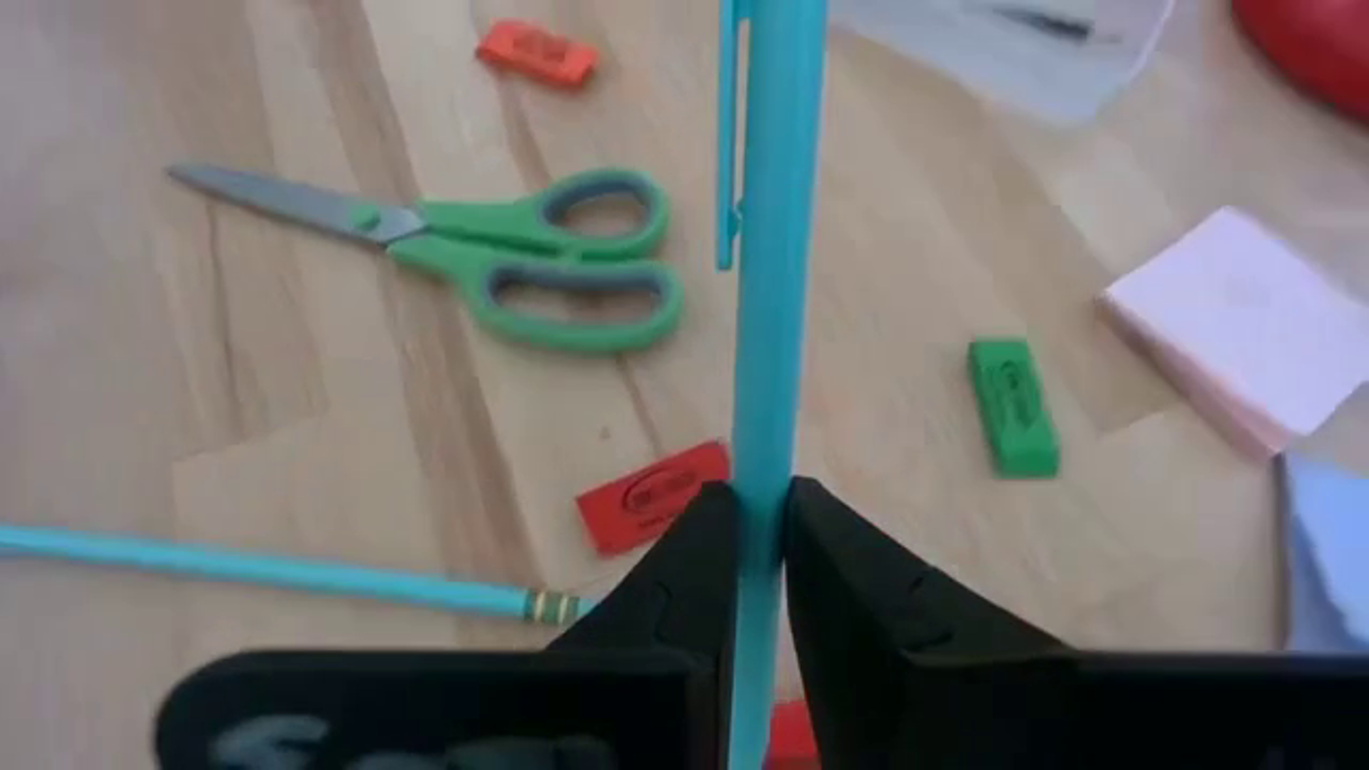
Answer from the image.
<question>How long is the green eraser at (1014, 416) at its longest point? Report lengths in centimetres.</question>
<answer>4.8 centimetres.</answer>
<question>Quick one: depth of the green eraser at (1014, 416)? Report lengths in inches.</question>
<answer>8.9 inches.</answer>
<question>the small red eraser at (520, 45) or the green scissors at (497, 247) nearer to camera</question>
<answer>The green scissors.</answer>
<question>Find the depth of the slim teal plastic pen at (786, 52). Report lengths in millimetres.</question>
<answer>81 millimetres.</answer>
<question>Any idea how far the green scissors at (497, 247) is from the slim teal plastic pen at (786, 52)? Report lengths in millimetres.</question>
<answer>177 millimetres.</answer>
